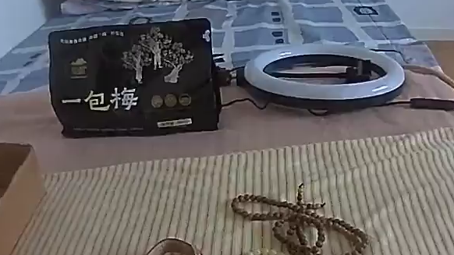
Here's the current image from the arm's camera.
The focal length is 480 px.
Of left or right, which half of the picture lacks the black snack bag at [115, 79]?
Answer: Right.
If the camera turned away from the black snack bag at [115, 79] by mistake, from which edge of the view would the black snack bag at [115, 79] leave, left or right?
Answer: Left.
